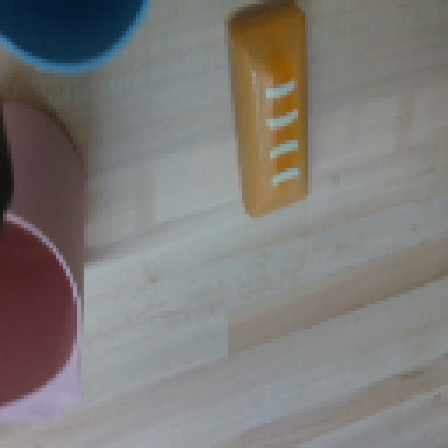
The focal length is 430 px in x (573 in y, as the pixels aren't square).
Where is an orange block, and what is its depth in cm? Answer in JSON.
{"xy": [267, 43], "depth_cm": 27.1}
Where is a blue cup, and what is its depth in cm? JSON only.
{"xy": [57, 36], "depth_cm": 19.8}
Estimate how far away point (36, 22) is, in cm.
20.1
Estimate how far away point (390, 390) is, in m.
0.456
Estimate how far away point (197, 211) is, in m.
0.323
